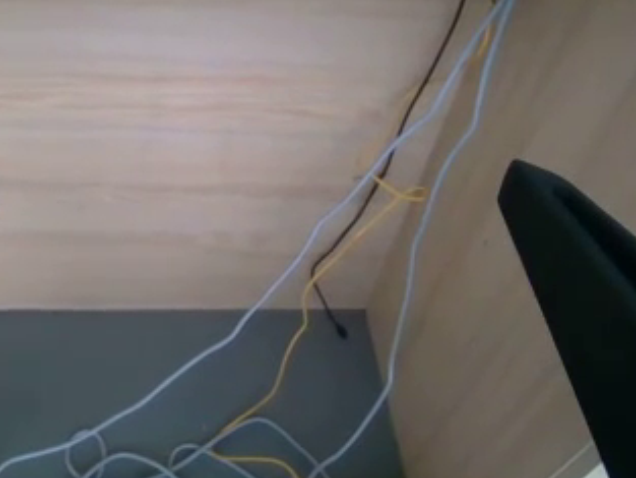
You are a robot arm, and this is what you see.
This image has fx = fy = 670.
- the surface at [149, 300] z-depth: 46 inches
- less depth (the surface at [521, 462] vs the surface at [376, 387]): the surface at [521, 462]
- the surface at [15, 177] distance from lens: 36 inches
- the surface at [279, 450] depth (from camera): 43 inches
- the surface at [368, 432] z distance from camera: 45 inches
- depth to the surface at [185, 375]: 44 inches
